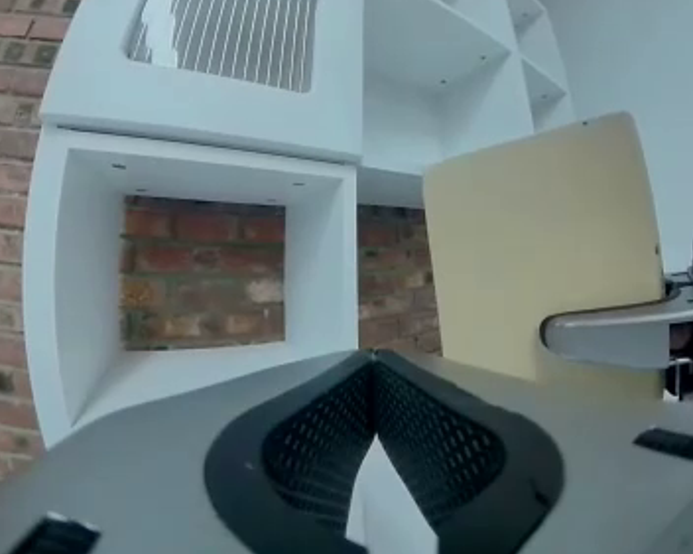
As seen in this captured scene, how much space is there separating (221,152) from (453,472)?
0.269 m

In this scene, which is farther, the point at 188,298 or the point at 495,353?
the point at 188,298

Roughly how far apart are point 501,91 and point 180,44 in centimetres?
60.5

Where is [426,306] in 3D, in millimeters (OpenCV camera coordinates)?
(210, 83, 791)

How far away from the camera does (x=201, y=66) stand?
0.215 metres

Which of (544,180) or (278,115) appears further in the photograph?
(278,115)

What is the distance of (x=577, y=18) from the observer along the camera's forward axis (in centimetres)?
64.6

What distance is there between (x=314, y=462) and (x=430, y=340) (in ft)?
2.525

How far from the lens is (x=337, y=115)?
0.273m

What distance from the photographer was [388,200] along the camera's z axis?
1.801ft

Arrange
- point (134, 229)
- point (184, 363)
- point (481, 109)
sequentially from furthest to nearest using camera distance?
point (481, 109) > point (134, 229) > point (184, 363)

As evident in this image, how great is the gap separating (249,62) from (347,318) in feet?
0.914

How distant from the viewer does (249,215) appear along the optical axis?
55.2 cm

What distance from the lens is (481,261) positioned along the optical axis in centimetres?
20.1

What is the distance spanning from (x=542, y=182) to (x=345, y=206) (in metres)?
0.194

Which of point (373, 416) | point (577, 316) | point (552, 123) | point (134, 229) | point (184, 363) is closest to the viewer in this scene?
point (373, 416)

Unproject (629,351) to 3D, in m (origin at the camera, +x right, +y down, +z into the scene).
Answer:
(0.150, 0.051, 0.125)

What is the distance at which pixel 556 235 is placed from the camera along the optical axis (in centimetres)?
16.2

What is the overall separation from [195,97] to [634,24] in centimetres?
131.6

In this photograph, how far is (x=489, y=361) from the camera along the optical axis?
207 millimetres

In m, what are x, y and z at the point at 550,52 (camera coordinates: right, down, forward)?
(0.598, -0.629, 0.581)

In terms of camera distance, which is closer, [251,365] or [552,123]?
[251,365]

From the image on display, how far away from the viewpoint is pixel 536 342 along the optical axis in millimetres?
181
